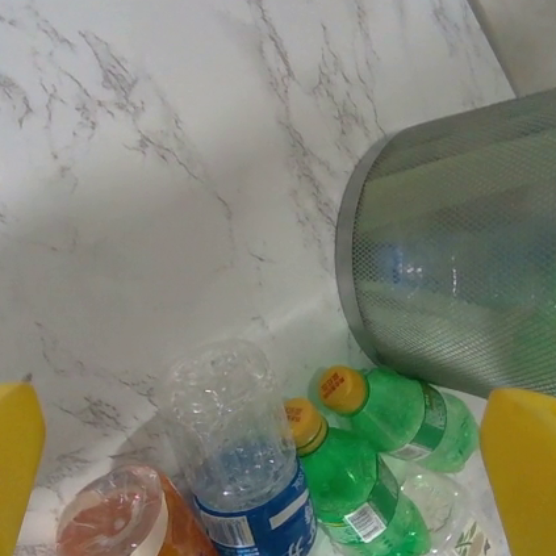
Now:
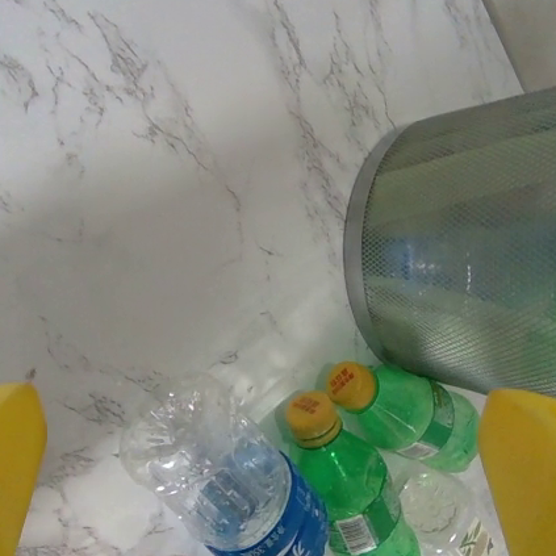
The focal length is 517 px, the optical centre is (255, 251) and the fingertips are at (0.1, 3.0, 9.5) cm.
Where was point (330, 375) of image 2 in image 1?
[321, 379]
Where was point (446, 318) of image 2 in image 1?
[434, 321]
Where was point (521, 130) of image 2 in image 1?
[502, 136]
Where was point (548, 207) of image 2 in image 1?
[528, 210]
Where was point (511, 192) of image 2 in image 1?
[493, 196]
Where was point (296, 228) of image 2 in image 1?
[287, 234]
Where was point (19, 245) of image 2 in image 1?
[15, 254]
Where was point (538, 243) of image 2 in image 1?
[518, 246]
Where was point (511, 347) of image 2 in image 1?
[497, 348]
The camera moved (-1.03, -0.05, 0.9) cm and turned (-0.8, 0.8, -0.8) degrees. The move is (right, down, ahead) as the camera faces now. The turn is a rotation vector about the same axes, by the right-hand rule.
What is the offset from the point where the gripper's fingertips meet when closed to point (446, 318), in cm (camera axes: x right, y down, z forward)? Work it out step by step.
Match in image 1: (434, 321)
Lens distortion: small
Without the rotation = (434, 321) rotated by (0.8, -0.8, 0.8) degrees = (425, 316)
Parallax in x = 425 - 446 = -21 px
Pixels from centre = 425 - 255 = 170 px
Depth = (focal length × move right - pixels from centre × move ahead) / parallax = (517 × (-1.03) - 170 × 0.9) / (-21) = (-532.51 - 153) / (-21) = -685.51 / (-21) = 32.6 cm
Right of the camera = (x - centre x) × depth / focal length = (446 - 255) × 32.6 / 517 = 12.0 cm
Down from the camera = (y - centre y) × depth / focal length = (318 - 251) × 32.6 / 517 = 4.2 cm
Offset = (right, down, depth) - fingertips = (12.0, 4.2, 32.6) - (0.1, 3.0, 9.5) = (11.9, 1.2, 23.1) cm
Is that point where the fingertips would close? no
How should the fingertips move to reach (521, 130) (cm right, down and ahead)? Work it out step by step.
Match in image 1: (502, 136)
Lens distortion: small
Without the rotation = (502, 136) rotated by (0.8, -0.8, 0.8) degrees = (496, 133)
Parallax in x = 496 - 521 = -25 px
Pixels from centre = 496 - 255 = 241 px
Depth = (focal length × move right - pixels from centre × move ahead) / parallax = (517 × (-1.03) - 241 × 0.9) / (-25) = (-532.51 - 216.9) / (-25) = -749.41 / (-25) = 30.0 cm
Right of the camera ≈ 15.6 cm
Down from the camera ≈ -7.1 cm
Offset = (right, down, depth) - fingertips = (15.6, -7.1, 30.0) - (0.1, 3.0, 9.5) = (15.5, -10.1, 20.5) cm
Is that point where the fingertips would close? no
